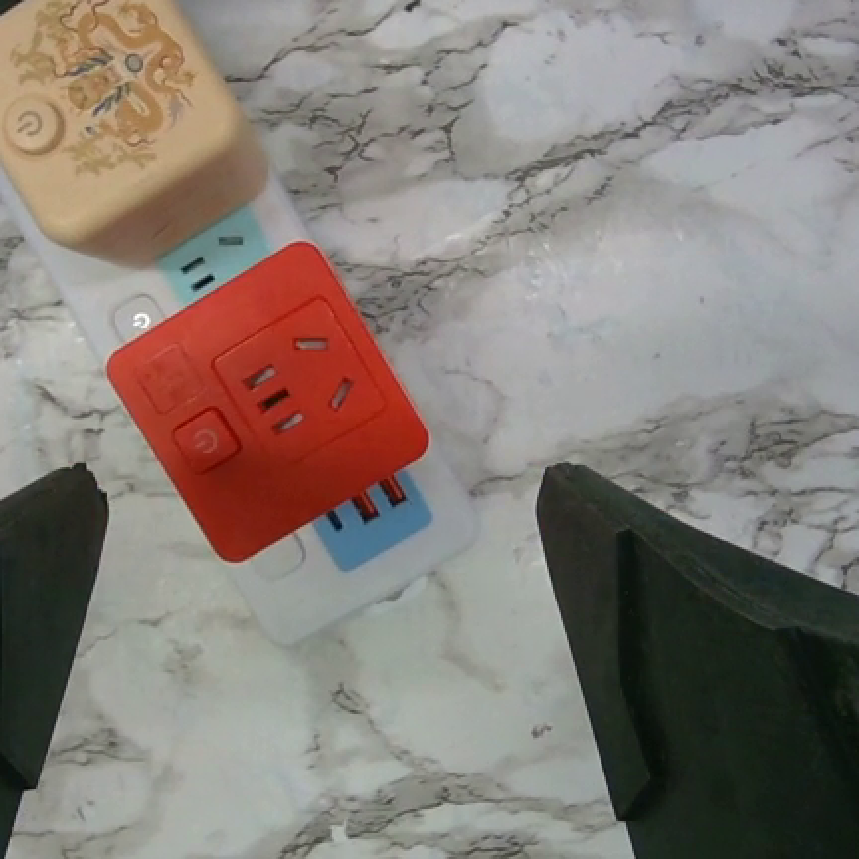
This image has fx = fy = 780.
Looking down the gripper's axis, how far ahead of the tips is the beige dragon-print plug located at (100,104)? around 8.7 cm
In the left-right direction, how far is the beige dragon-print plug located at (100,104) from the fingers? 5.2 cm to the left
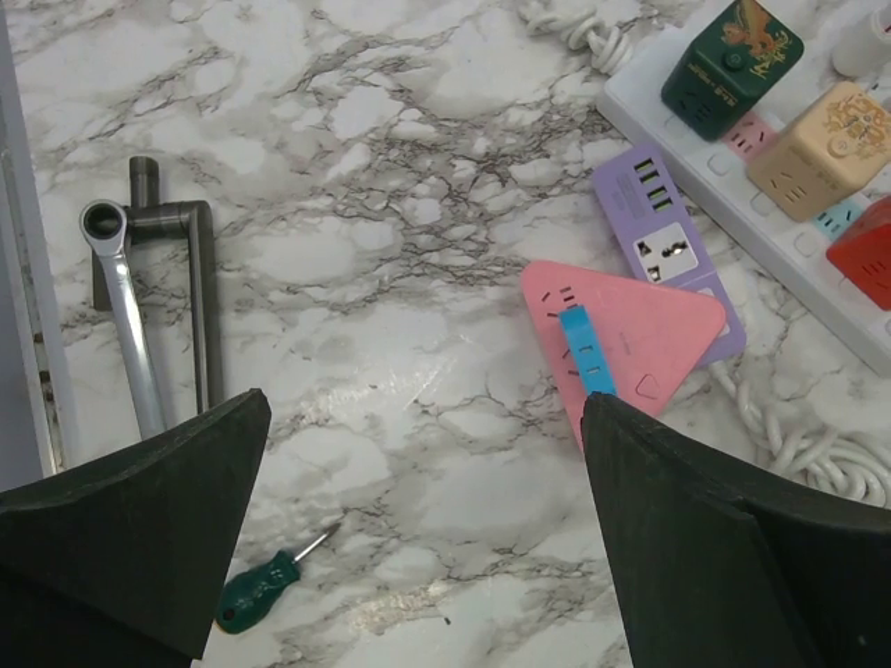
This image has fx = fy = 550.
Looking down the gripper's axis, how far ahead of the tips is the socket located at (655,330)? around 14.8 cm
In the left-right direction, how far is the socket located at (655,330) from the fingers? 13.9 cm to the right
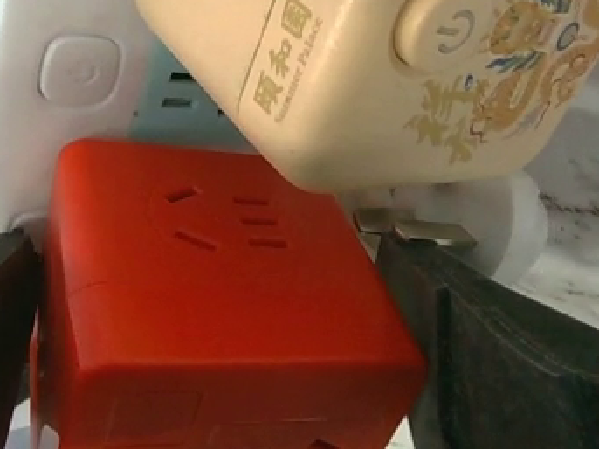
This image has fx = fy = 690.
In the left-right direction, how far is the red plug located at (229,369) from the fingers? 0.5 cm to the right
